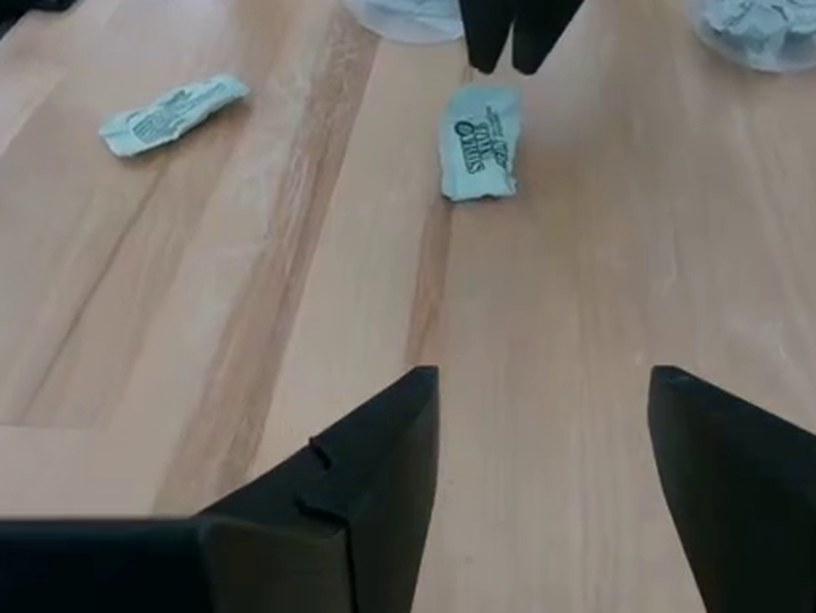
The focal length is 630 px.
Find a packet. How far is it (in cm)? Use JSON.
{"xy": [479, 143], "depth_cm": 25.4}
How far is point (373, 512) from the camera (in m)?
0.065
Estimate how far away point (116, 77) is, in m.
0.285
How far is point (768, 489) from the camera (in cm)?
6.9
